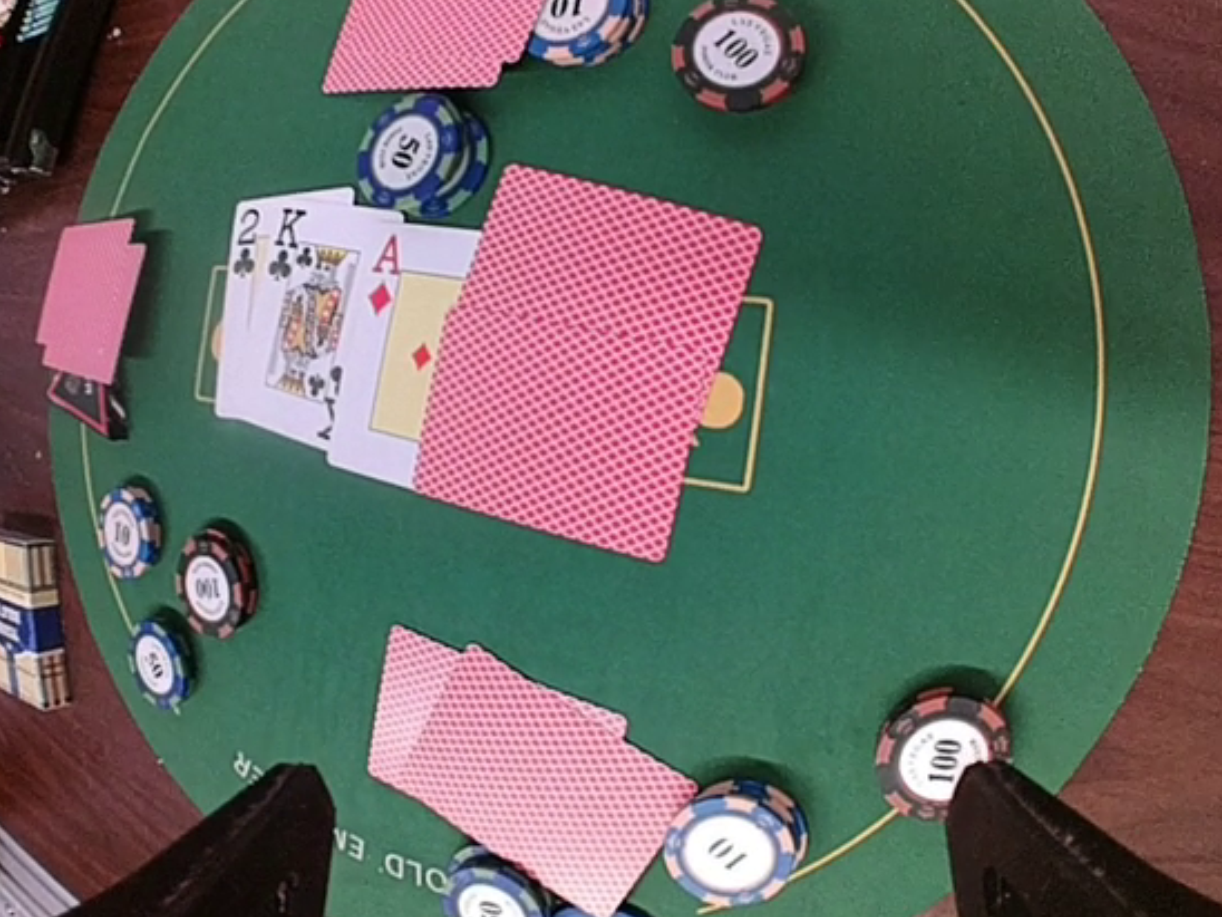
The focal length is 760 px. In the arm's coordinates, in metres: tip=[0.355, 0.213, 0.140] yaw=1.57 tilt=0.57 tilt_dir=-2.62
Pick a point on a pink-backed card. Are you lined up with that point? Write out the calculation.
Pink-backed card: at (516, 768)
Where the gripper would land: (769, 634)
Offset right in the picture ~ -0.082 m
Offset up in the picture ~ -0.049 m
Picture right, in the arm's axes = (cos(yaw), sin(yaw)) = (cos(1.57), sin(1.57)) = (0.001, 1.000)
Picture up, in the arm's axes = (-sin(yaw), cos(yaw)) = (-1.000, 0.001)
Move = offset right * picture right + offset up * picture up = -0.082 * (0.001, 1.000) + (-0.049) * (-1.000, 0.001) = (0.049, -0.082) m
Target = tip + move = (0.355, 0.213) + (0.049, -0.082) = (0.404, 0.131) m
Distance to move = sqrt(0.049**2 + (-0.082)**2) = 0.096 m
Lined up (within 0.02 m)? 0.096 >= 0.02, so no
